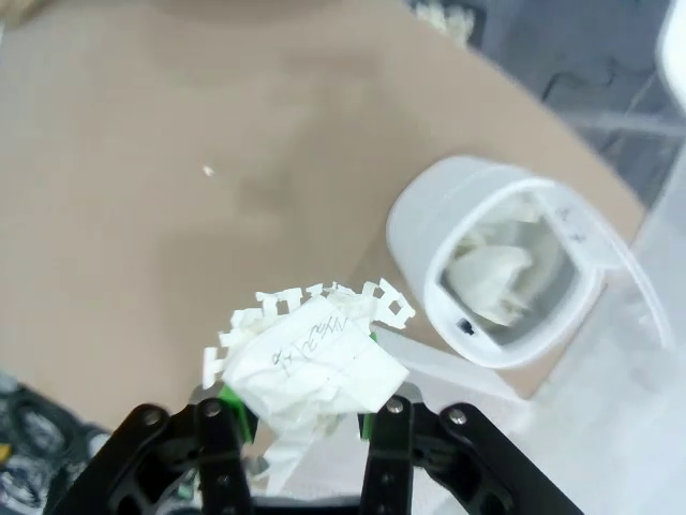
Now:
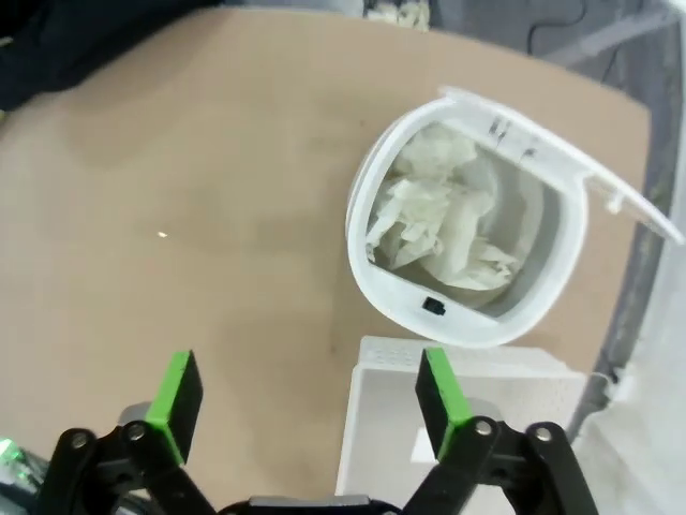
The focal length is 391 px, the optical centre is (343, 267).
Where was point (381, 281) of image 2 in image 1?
[439, 299]
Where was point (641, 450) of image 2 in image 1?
hidden
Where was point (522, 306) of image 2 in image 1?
[523, 344]
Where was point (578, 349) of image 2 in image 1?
[520, 380]
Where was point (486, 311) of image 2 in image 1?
[493, 338]
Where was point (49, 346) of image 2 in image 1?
[36, 239]
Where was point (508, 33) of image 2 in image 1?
[532, 73]
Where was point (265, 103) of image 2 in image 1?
[358, 88]
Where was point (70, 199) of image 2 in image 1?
[118, 98]
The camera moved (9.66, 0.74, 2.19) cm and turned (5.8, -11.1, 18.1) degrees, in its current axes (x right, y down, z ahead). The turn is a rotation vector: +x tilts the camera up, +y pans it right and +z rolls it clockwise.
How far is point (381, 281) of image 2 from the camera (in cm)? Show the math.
In image 1: (439, 299)
Lens distortion: small
Corrected for the turn = (439, 299) rotated by (-5.8, 11.1, -18.1) degrees = (537, 296)
Parallax in x = 537 - 381 = 156 px
Pixels from centre = 537 - 343 = 194 px
Depth = (focal length * move right - pixels from centre * move ahead) / parallax = (391 * 9.66 - 194 * 2.19) / 156 = (3777.06 - 424.86) / 156 = 3352.2 / 156 = 21.5 cm
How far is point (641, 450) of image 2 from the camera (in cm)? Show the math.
In image 1: hidden, so can't triangulate
Estimated depth ~ 101.3 cm
